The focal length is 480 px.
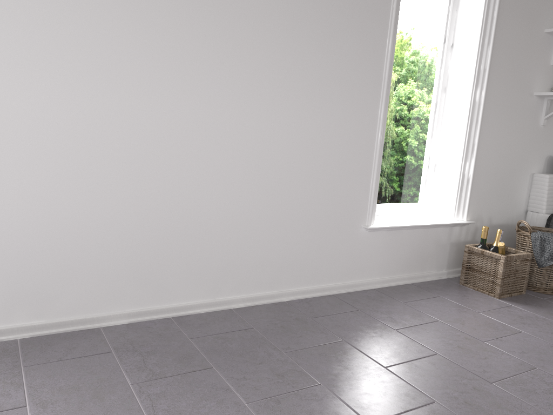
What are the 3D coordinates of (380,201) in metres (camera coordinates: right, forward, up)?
(0.67, 3.09, 0.04)

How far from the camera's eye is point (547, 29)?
10.4ft

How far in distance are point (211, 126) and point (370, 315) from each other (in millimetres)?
1196

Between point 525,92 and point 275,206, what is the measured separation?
2.03 meters

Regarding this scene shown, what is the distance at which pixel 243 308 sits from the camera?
7.64 ft

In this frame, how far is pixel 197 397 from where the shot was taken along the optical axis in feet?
5.10

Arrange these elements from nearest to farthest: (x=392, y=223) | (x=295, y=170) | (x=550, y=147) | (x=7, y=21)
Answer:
(x=7, y=21)
(x=295, y=170)
(x=392, y=223)
(x=550, y=147)

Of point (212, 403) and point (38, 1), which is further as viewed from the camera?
point (38, 1)

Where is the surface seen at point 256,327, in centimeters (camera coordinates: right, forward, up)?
(-9, 212, -53)

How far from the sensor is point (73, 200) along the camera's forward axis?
1.87m

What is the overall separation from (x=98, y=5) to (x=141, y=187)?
71cm

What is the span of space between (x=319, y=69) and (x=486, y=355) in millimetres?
1501

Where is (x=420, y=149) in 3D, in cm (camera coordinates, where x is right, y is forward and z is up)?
(96, 319, 38)

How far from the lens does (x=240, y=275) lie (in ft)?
7.63

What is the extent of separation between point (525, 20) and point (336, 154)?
1.69 meters

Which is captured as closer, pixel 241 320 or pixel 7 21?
pixel 7 21

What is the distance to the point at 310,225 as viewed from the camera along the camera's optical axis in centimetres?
249

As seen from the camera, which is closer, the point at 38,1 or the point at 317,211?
the point at 38,1

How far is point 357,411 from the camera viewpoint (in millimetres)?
1551

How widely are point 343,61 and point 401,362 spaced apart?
145 centimetres

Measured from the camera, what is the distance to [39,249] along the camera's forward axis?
1.84 m

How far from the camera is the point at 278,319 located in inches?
87.9

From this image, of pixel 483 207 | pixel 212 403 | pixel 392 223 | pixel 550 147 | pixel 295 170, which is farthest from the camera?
pixel 550 147
